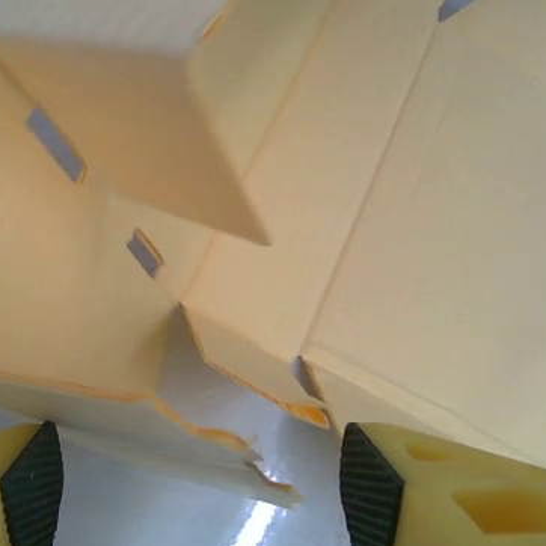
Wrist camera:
the box seen at 172,171 distance from fingertips (millimetres): 45
